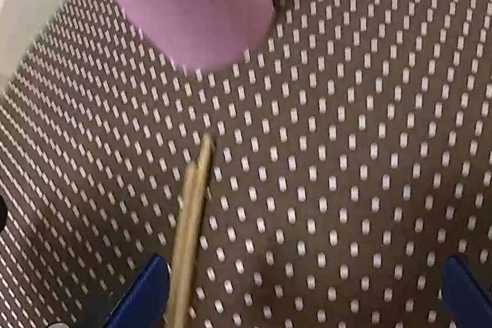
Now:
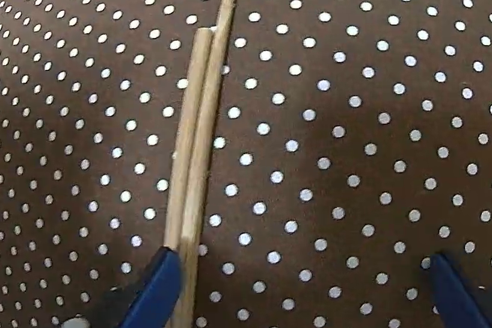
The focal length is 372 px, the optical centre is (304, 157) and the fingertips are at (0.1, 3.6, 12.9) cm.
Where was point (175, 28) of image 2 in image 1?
[175, 163]
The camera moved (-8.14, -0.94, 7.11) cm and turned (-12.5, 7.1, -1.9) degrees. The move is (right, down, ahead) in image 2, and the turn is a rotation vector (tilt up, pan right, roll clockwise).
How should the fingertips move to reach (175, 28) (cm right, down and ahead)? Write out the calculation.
In image 1: (175, 163)
Lens distortion: too large to triangulate
Depth by eye ≈ 11.8 cm
Right of the camera ≈ -4.5 cm
Down from the camera ≈ -4.5 cm
Offset = (right, down, depth) − fingertips = (-4.5, -4.5, 11.8) − (0.1, 3.6, 12.9) = (-4.6, -8.1, -1.1) cm
Is that point where the fingertips would close? no
